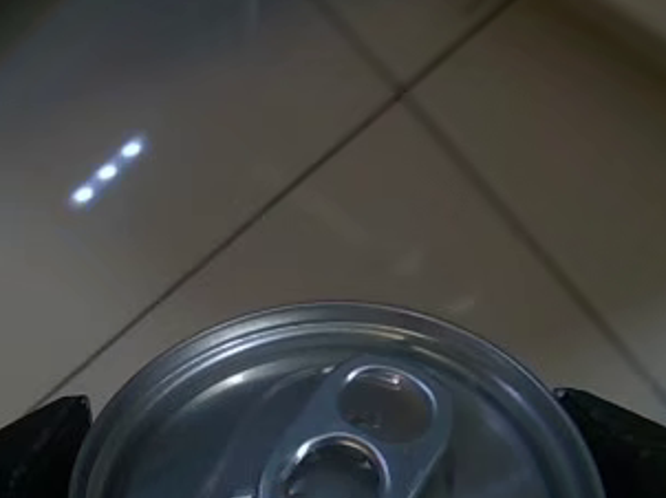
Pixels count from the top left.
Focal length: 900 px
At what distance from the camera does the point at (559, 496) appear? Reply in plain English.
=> The camera is separated from the point at (559, 496) by 8.2 cm.
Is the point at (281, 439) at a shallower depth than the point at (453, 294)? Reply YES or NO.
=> YES
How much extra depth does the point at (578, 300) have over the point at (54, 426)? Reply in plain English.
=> With the point at (54, 426) set to zero depth, the point at (578, 300) sits at 62.0 cm.
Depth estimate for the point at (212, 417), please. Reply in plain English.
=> The point at (212, 417) sits 8.8 cm from the camera.
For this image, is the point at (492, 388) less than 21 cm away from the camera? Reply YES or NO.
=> YES
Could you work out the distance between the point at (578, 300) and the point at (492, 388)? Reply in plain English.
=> Taking depth into account, the point at (578, 300) and the point at (492, 388) are 64.1 cm apart.
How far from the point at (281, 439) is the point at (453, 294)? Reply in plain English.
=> A straight line from the point at (453, 294) to the point at (281, 439) would be 62.6 cm long.
